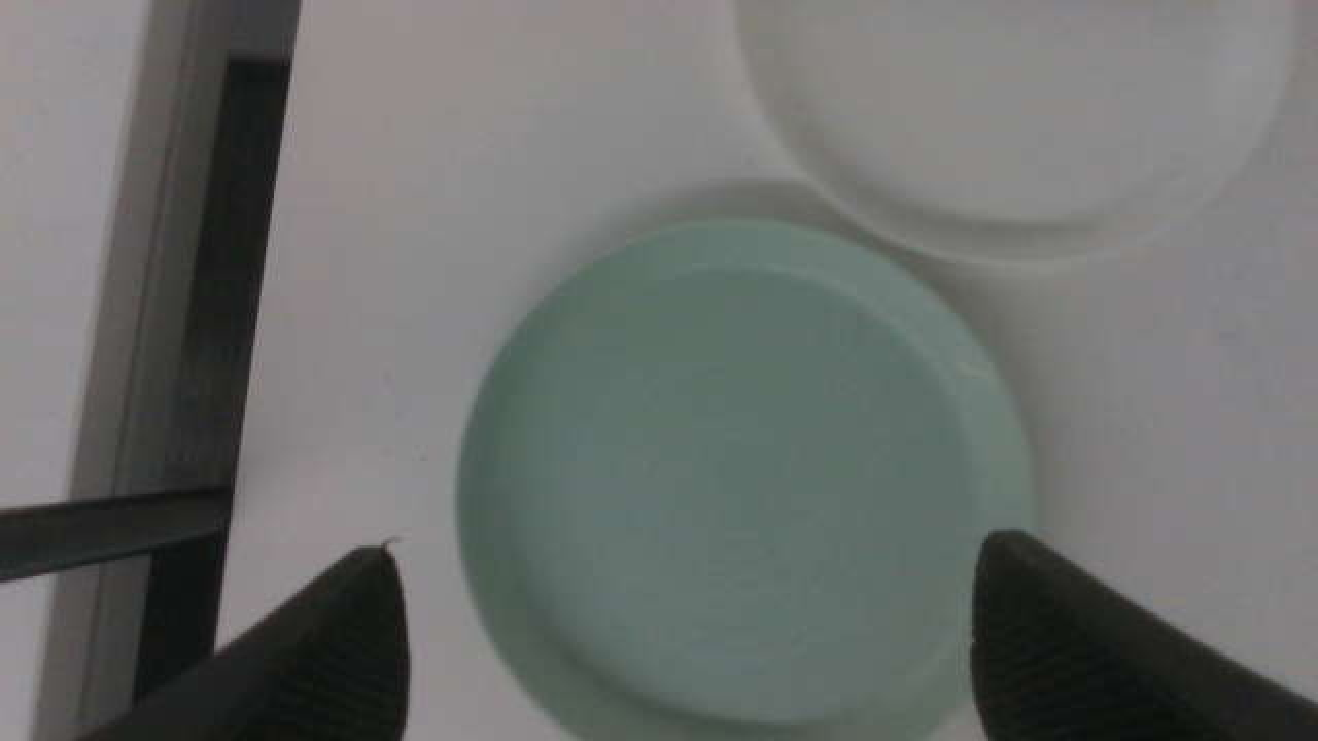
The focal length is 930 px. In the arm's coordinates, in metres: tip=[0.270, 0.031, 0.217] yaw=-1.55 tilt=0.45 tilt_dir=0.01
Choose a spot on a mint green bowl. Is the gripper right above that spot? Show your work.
Mint green bowl: at (746, 480)
Where the gripper would land: (674, 513)
Gap right in the picture: about 0.025 m
Gap up in the picture: about 0.009 m
Picture right, in the arm's axes = (cos(yaw), sin(yaw)) = (cos(-1.55), sin(-1.55)) = (0.021, -1.000)
Picture up, in the arm's axes = (-sin(yaw), cos(yaw)) = (1.000, 0.021)
Move = gap right * picture right + gap up * picture up = 0.025 * (0.021, -1.000) + 0.009 * (1.000, 0.021) = (0.010, -0.025) m
Target = tip + move = (0.270, 0.031) + (0.010, -0.025) = (0.280, 0.006) m
Length of the move = sqrt(0.010^2 + (-0.025)^2) = 0.027 m
Lined up (within 0.02 m)? 0.027 >= 0.02, so no
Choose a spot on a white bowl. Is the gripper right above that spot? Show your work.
White bowl: at (1022, 114)
Where the gripper would land: (674, 513)
Gap right in the picture: about 0.126 m
Gap up in the picture: about 0.133 m
Picture right, in the arm's axes = (cos(yaw), sin(yaw)) = (cos(-1.55), sin(-1.55)) = (0.021, -1.000)
Picture up, in the arm's axes = (-sin(yaw), cos(yaw)) = (1.000, 0.021)
Move = gap right * picture right + gap up * picture up = 0.126 * (0.021, -1.000) + 0.133 * (1.000, 0.021) = (0.136, -0.123) m
Target = tip + move = (0.270, 0.031) + (0.136, -0.123) = (0.406, -0.092) m
Length of the move = sqrt(0.136^2 + (-0.123)^2) = 0.183 m
Lined up (within 0.02 m)? 0.183 >= 0.02, so no
